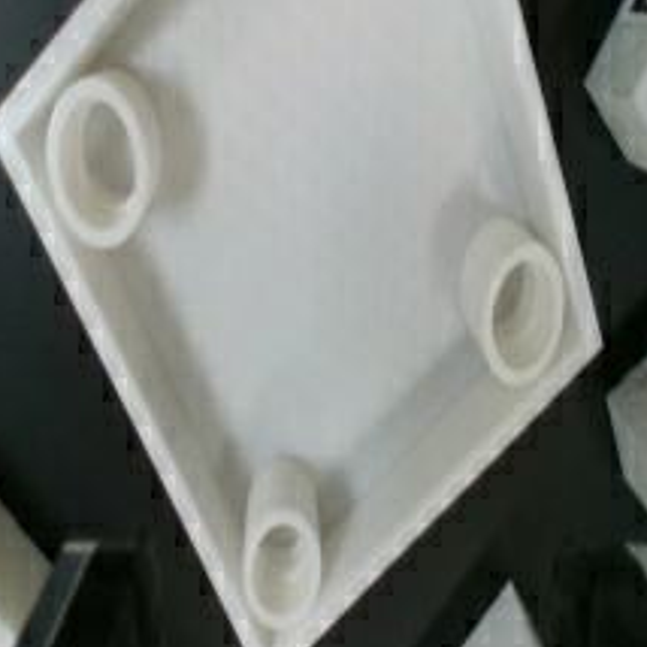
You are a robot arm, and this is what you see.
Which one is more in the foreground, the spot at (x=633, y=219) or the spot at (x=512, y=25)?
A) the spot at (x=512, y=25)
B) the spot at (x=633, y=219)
A
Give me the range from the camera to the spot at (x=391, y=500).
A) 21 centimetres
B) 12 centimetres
A
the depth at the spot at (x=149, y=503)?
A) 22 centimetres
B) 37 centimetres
A
